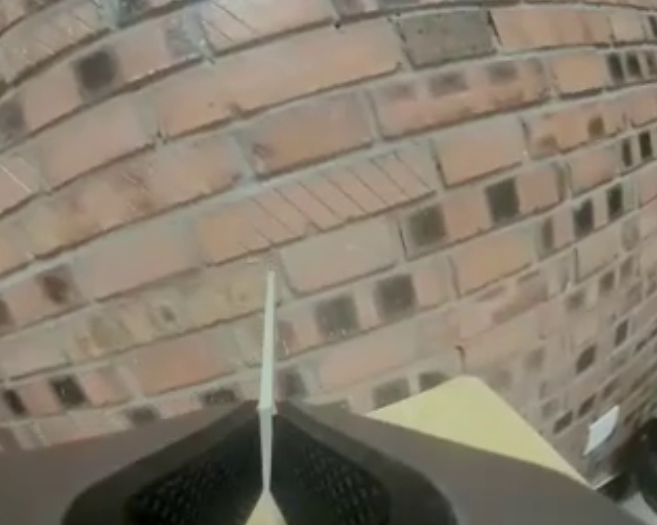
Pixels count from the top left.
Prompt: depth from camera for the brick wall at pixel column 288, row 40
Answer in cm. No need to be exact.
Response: That's 24 cm.

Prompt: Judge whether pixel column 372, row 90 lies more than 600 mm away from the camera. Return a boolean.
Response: False

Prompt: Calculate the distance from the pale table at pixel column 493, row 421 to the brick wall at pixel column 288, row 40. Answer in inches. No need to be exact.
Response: Straight line: 17 in.

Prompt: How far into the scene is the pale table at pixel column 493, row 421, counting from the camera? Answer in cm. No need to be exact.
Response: It's about 31 cm away.

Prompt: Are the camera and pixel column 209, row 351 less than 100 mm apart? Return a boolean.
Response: False

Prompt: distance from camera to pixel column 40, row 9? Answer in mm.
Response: Around 172 mm.

